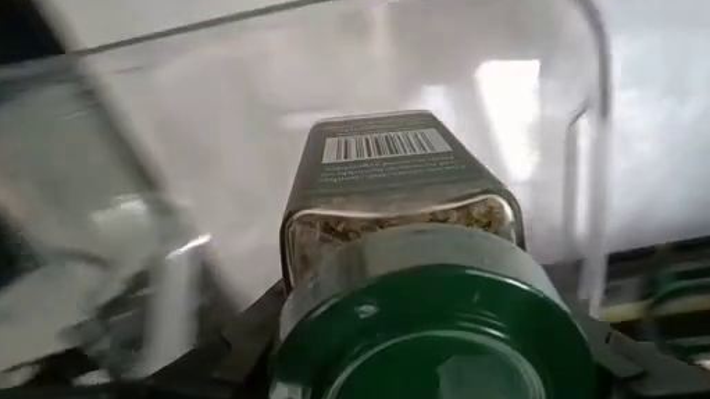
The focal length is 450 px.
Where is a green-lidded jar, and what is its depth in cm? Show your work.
Position in the image: (432, 367)
Endpoints: (278, 344), (587, 344)
Size in pixels = 587 - 278 = 309 px
True size ≈ 4.4 cm
Depth = focal length × true size / size in pixels = 450 × 4.4 / 309 = 6.4 cm
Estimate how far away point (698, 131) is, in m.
0.223
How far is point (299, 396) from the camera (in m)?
0.067
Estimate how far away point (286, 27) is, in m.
0.247
